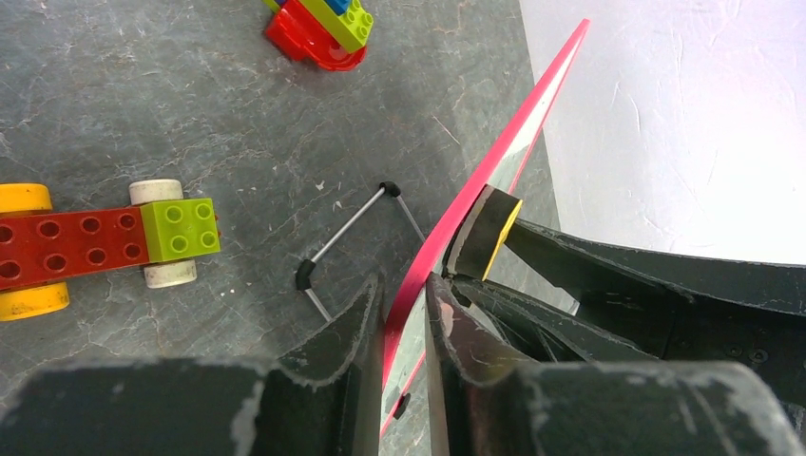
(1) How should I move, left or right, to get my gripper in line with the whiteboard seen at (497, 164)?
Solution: Right.
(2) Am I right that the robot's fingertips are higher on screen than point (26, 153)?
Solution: No.
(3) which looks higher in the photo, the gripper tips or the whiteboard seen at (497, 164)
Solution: The whiteboard seen at (497, 164).
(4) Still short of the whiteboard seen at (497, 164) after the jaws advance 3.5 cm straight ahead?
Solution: Yes.
